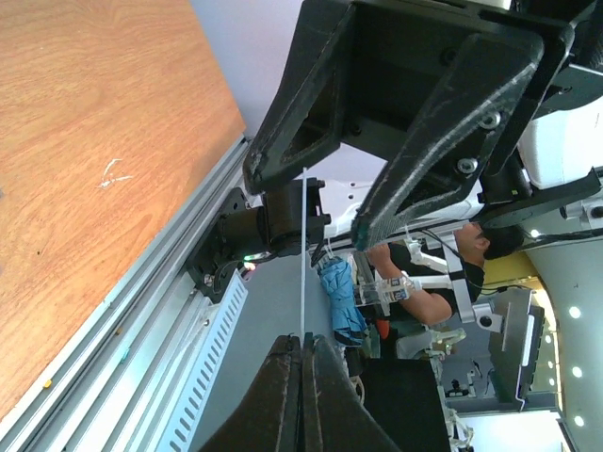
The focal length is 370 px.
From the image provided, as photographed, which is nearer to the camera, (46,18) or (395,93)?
(395,93)

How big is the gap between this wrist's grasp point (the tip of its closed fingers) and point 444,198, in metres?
0.09

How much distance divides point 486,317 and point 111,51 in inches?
31.98

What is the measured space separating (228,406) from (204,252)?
0.18 metres

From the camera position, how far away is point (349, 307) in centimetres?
86.2

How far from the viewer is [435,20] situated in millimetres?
126

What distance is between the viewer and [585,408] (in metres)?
3.39

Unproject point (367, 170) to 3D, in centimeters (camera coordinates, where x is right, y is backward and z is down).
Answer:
(14.5, -76.9, -10.9)

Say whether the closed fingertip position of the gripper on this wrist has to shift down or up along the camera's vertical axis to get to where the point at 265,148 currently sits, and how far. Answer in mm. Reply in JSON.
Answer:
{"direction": "up", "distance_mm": 58}

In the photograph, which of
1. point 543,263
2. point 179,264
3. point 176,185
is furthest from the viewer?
point 543,263

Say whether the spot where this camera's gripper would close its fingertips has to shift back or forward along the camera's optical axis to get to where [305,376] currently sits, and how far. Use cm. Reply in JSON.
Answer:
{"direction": "back", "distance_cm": 2.5}

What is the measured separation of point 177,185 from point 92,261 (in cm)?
16.1

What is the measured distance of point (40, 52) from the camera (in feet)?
1.02

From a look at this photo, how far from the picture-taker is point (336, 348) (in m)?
0.86

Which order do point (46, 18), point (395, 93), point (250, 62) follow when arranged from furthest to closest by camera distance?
point (250, 62) > point (46, 18) > point (395, 93)

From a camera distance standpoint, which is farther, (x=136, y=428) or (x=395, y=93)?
(x=136, y=428)

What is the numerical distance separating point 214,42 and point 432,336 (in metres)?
3.04

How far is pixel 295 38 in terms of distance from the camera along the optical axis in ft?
0.43

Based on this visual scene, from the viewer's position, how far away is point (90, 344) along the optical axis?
292 mm

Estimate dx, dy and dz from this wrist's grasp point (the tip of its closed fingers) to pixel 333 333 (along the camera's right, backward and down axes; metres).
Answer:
(0.080, -0.760, 0.223)

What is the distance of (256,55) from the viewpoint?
2.163 feet

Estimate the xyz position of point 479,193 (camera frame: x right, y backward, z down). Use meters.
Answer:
(0.211, -0.428, -0.035)

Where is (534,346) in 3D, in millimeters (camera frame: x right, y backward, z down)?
(374, -578, 194)

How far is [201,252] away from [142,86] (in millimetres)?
207

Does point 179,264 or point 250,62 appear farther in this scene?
point 250,62

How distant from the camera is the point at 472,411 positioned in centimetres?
320.7

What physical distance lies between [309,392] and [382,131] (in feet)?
0.43
